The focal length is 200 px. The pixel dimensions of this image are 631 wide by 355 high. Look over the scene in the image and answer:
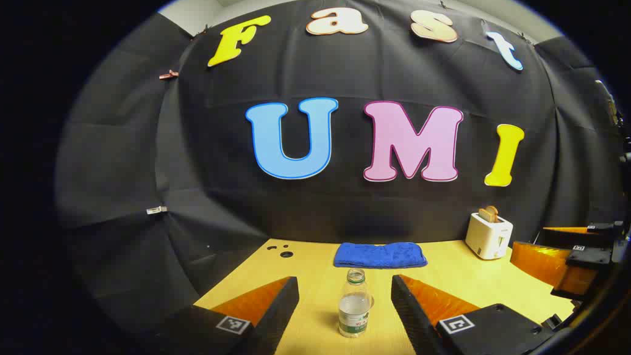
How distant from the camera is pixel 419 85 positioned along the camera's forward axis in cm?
54.7

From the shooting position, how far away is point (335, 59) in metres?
0.582

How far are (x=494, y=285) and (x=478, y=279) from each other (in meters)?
0.070

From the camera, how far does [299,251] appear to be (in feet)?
2.463

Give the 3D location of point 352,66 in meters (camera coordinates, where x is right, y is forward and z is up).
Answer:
(0.113, 0.577, 0.449)

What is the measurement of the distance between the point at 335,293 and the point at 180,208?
744mm

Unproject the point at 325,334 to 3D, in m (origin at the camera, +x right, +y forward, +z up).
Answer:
(0.003, 0.309, -0.405)

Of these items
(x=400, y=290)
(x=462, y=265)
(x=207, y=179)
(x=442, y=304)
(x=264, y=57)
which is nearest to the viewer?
(x=442, y=304)

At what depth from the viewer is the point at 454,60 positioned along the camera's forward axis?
482mm

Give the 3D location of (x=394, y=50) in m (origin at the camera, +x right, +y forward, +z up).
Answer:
(0.259, 0.528, 0.539)

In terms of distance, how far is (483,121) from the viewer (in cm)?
51.5

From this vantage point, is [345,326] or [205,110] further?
[205,110]

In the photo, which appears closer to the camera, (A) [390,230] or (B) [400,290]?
(B) [400,290]

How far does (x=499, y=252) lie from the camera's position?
0.435 metres

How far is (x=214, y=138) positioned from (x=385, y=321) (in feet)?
3.033

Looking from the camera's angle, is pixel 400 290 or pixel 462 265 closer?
pixel 400 290

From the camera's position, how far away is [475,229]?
56.4cm

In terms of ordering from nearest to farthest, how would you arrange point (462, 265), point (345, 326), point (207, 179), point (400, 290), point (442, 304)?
point (442, 304)
point (400, 290)
point (345, 326)
point (462, 265)
point (207, 179)

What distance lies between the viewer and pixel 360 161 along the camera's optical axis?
2.164ft

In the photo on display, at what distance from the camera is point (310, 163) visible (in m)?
0.688

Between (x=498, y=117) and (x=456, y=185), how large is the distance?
389 millimetres

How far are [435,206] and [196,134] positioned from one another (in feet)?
3.518

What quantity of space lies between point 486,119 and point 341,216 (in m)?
0.739
